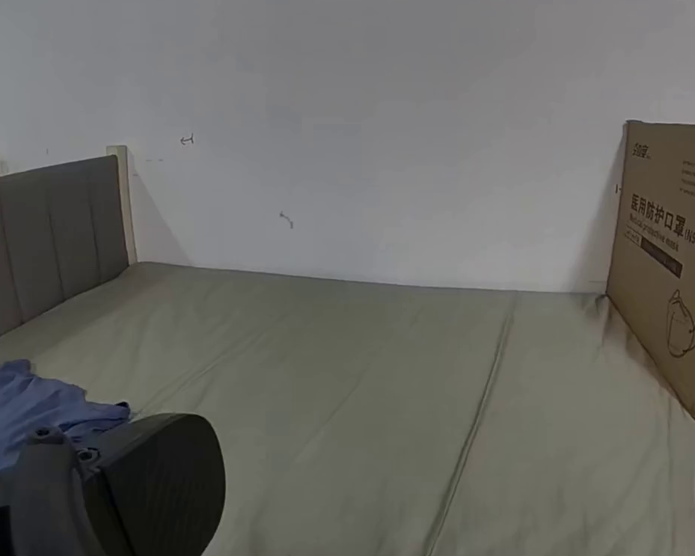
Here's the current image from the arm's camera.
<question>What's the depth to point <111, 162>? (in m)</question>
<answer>~1.220 m</answer>
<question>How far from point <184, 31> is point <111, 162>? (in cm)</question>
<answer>~45.9 cm</answer>
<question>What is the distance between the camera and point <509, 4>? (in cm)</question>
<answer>~86.7 cm</answer>
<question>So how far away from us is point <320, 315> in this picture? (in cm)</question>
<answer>~101.5 cm</answer>
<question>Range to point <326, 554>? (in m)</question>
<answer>~0.428 m</answer>
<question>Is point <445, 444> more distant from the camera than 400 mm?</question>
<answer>yes</answer>
